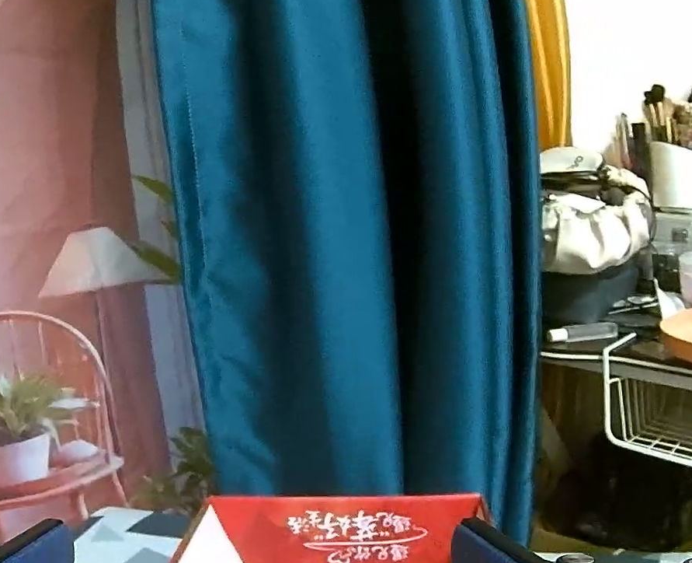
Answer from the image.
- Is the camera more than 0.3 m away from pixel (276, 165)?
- yes
